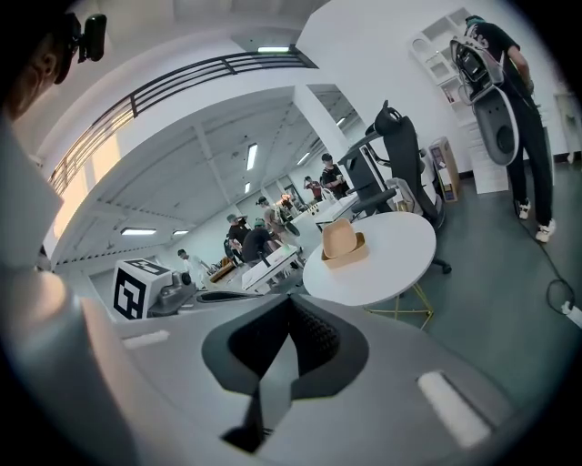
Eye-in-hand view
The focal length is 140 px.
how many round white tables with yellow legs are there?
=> There is one round white table with yellow legs.
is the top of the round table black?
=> No, the round table's top is white.
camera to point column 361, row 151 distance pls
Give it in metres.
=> It's roughly 1.10 m from the lens.
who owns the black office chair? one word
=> Unknown
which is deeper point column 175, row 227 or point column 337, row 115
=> That's point column 175, row 227.
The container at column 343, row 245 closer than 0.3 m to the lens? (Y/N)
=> N
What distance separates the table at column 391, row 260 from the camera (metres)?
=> Roughly 0.34 m.
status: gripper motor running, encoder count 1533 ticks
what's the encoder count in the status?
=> 1533 ticks
